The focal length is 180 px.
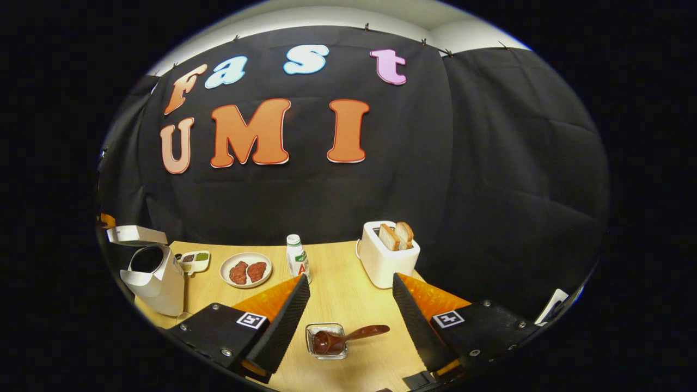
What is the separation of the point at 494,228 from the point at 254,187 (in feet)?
3.443

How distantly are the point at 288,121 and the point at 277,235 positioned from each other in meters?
0.580

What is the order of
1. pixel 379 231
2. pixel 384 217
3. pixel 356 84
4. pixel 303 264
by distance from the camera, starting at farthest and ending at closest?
pixel 384 217 > pixel 356 84 > pixel 379 231 > pixel 303 264

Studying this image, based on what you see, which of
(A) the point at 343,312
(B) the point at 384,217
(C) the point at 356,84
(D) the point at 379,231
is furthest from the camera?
(B) the point at 384,217

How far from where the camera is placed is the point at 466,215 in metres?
0.718

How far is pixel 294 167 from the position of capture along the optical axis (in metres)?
0.683

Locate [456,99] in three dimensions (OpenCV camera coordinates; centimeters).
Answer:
(59.6, -63.7, 67.9)

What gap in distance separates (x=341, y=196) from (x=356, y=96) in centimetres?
51.6

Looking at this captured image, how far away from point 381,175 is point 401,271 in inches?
20.06

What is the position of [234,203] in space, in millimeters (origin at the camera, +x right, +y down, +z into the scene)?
(-512, 19, 663)

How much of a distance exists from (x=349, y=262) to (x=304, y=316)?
29.5 centimetres

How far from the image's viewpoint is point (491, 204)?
57.9 centimetres

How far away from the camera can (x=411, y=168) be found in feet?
2.687

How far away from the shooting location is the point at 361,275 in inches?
20.81

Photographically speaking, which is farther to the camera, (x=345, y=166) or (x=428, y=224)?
(x=428, y=224)

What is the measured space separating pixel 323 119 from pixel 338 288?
27.71 inches

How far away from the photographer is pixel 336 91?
605 millimetres

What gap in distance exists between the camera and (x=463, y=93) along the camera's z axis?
2.054 feet

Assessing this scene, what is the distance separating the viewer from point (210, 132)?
0.513 metres

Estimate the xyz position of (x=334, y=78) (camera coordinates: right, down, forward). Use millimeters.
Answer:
(-64, -595, 577)

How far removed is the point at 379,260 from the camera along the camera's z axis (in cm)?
43.1

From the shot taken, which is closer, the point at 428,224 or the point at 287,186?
the point at 287,186

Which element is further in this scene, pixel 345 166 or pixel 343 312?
pixel 345 166
